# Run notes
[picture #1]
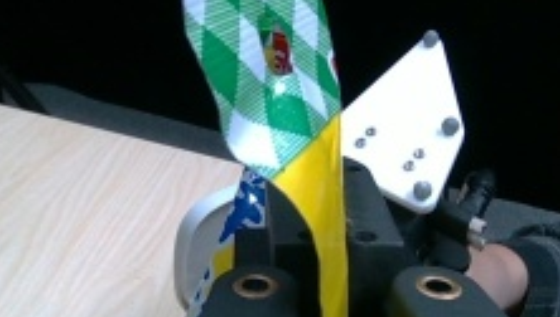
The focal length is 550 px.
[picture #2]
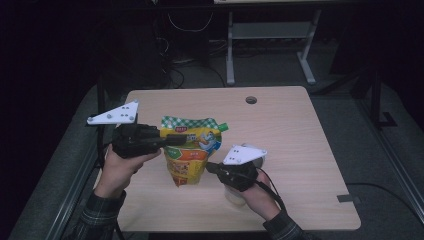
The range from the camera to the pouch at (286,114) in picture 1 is 7.6 cm.
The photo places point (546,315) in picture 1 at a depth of 33.9 cm.
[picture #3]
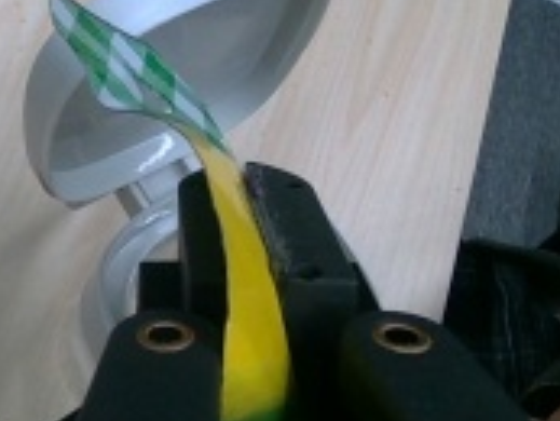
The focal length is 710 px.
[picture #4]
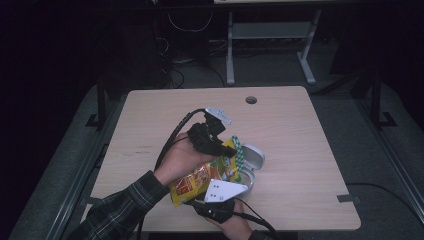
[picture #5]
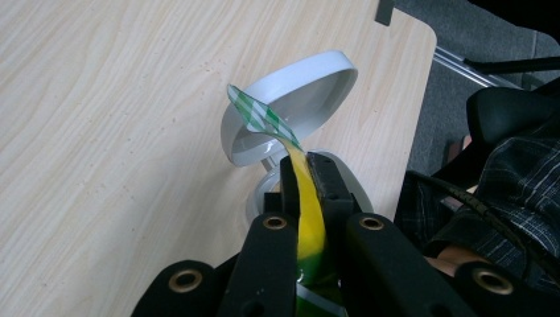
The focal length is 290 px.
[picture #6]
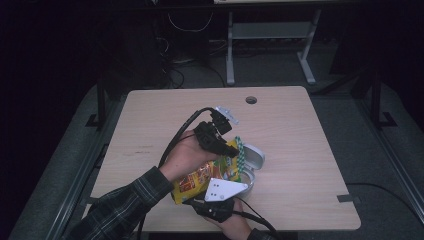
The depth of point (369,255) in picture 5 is 6.1 cm.
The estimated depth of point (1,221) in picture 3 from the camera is 28.0 cm.
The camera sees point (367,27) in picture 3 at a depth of 38.1 cm.
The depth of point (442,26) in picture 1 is 135.8 cm.
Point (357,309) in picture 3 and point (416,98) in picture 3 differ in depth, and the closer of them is point (357,309) in picture 3.
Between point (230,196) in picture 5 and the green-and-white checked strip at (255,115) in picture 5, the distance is 19.3 cm.
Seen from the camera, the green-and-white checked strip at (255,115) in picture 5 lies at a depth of 9.9 cm.
